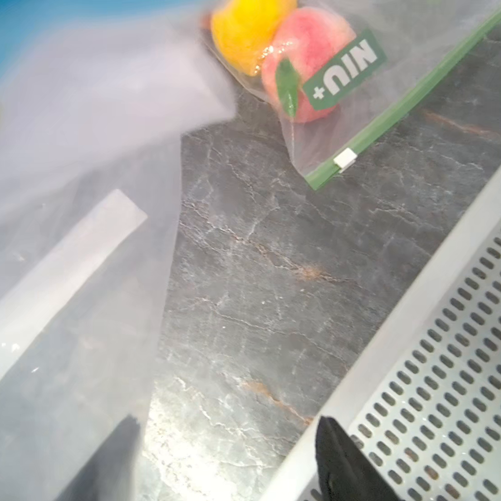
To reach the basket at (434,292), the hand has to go right.
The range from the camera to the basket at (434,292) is 149 millimeters.
